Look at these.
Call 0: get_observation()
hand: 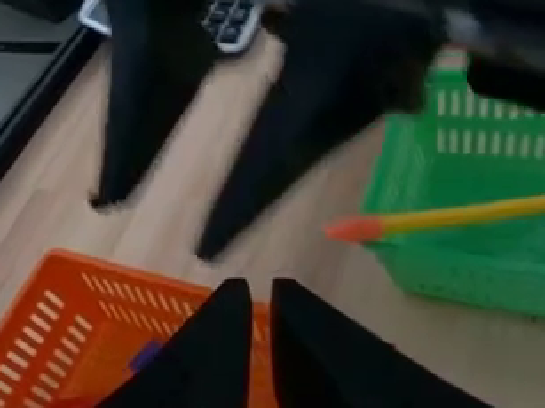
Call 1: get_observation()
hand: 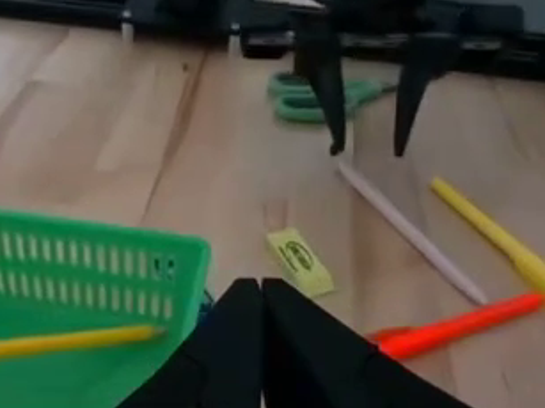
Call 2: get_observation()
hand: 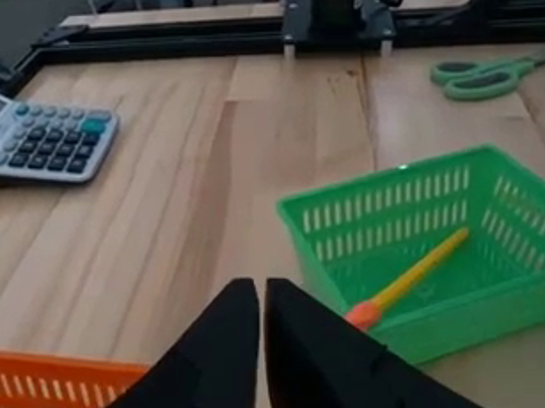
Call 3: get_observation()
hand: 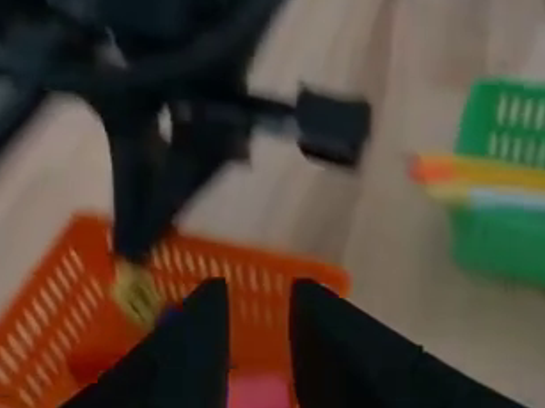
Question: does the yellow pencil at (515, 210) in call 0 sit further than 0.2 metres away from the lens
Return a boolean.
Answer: true

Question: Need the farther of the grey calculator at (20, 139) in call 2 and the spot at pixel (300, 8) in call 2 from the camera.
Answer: the spot at pixel (300, 8) in call 2

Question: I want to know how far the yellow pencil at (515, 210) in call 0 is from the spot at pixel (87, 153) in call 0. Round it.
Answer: 0.29 metres

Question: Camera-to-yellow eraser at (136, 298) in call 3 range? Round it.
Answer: 0.30 metres

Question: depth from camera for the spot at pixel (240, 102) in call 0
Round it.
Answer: 0.41 metres

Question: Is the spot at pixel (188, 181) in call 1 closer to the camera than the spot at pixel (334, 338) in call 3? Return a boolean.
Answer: false

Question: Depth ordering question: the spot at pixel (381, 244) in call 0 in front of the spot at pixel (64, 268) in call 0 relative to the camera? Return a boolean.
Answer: true

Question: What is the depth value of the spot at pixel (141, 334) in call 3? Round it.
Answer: 0.31 metres

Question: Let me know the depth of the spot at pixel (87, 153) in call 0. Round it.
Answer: 0.41 metres

